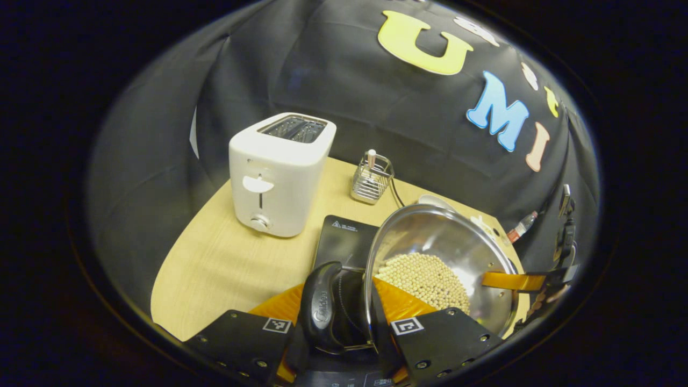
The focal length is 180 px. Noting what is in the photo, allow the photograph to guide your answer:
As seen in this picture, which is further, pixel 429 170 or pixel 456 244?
pixel 429 170

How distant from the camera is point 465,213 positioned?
44.0 cm

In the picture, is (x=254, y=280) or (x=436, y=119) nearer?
(x=254, y=280)

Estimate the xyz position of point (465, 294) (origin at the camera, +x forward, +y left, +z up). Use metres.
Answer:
(0.172, -0.188, -0.172)

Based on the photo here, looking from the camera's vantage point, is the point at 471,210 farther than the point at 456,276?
Yes

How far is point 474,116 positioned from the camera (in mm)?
328

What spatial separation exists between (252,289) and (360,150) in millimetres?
448

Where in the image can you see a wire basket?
[371,177]

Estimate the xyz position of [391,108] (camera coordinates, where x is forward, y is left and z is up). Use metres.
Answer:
(0.389, -0.127, 0.266)

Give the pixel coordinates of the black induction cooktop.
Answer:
[344,242]

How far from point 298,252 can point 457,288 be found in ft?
0.799

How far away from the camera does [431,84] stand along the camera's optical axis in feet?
1.033

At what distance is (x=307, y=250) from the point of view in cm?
19.8

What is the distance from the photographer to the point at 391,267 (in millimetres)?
193

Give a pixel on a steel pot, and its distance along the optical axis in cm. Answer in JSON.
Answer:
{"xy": [446, 242], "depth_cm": 24.0}

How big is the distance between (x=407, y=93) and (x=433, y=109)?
0.084 meters

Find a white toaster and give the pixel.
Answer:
(279, 172)

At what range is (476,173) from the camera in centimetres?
40.7

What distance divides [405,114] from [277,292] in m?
0.500

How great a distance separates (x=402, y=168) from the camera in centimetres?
47.9

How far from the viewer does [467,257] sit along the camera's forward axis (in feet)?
0.743
